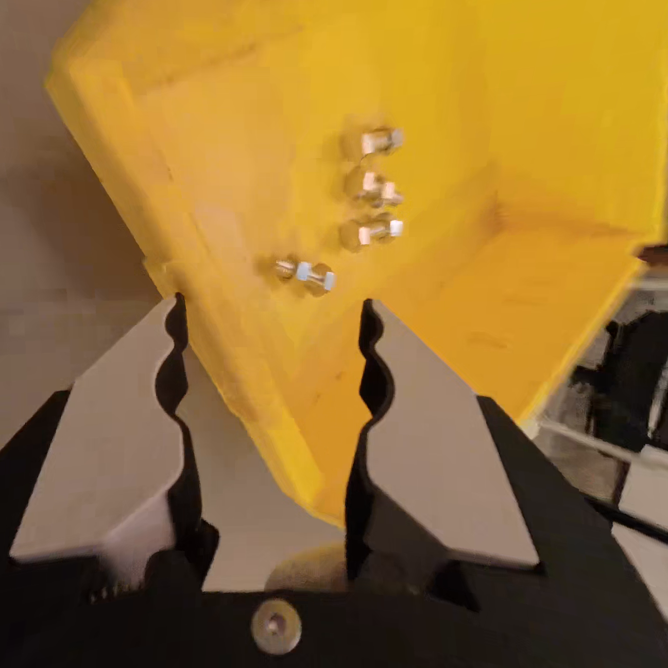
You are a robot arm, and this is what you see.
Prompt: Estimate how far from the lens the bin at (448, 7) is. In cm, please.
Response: 28.2

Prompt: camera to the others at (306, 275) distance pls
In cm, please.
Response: 22.3

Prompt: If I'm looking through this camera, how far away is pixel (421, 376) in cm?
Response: 10.1

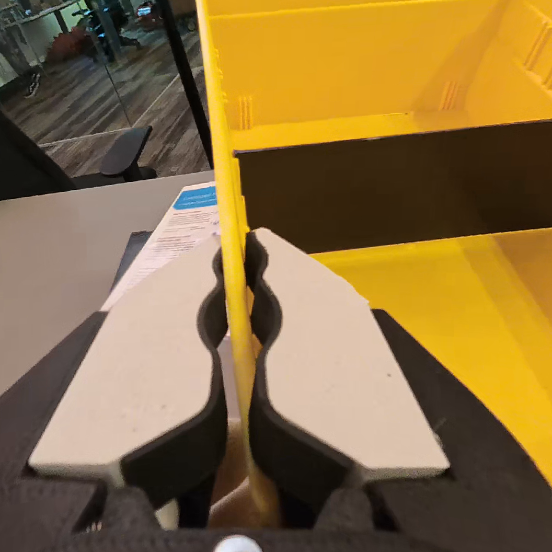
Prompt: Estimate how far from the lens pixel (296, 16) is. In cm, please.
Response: 25.4

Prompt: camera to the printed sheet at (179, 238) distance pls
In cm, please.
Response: 49.2

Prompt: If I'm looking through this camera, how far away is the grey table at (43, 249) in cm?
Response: 62.9

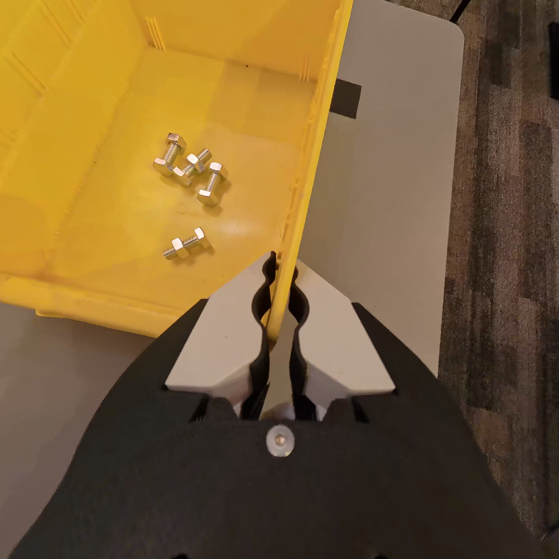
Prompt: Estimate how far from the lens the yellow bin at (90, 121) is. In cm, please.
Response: 20.0

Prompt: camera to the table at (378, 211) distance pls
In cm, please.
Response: 23.8

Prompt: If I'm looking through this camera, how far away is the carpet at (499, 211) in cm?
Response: 112.6

